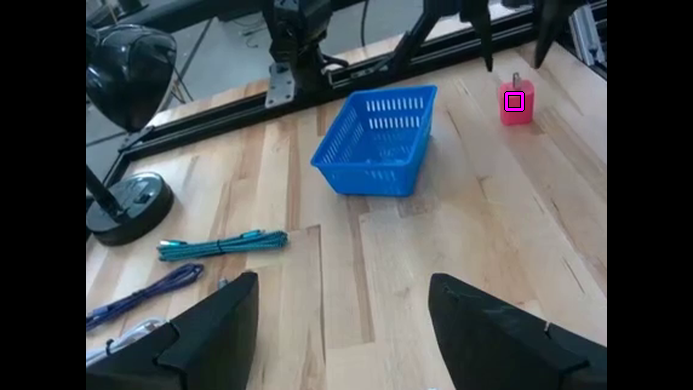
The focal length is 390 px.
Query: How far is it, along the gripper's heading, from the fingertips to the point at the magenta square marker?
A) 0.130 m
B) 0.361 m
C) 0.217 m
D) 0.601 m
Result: B) 0.361 m
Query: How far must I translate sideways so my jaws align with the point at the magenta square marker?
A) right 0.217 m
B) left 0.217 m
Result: A) right 0.217 m
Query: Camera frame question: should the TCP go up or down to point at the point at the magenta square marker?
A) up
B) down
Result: A) up
